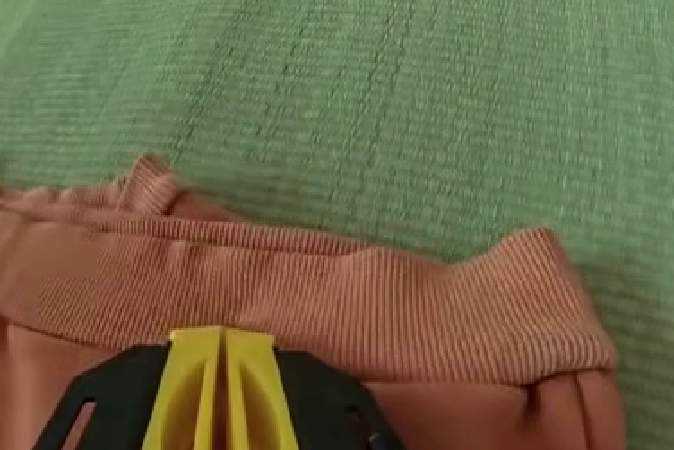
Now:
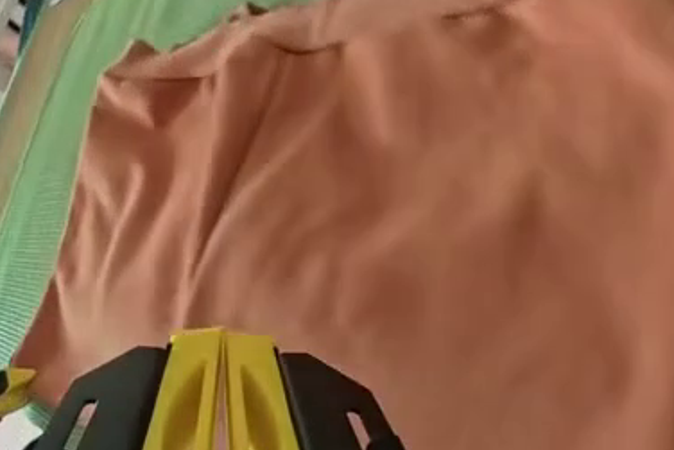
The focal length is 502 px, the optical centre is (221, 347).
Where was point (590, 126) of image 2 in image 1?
out of view
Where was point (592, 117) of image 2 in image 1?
out of view
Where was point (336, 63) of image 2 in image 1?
out of view
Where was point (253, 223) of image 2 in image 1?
out of view
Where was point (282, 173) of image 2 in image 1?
out of view
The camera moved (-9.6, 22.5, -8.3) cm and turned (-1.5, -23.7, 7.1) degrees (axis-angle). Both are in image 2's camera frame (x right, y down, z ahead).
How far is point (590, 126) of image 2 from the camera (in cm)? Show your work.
Match in image 1: out of view, so can't triangulate
Estimated depth ≈ 20.5 cm
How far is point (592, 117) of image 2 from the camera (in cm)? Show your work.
Match in image 1: out of view, so can't triangulate
Estimated depth ≈ 20.4 cm
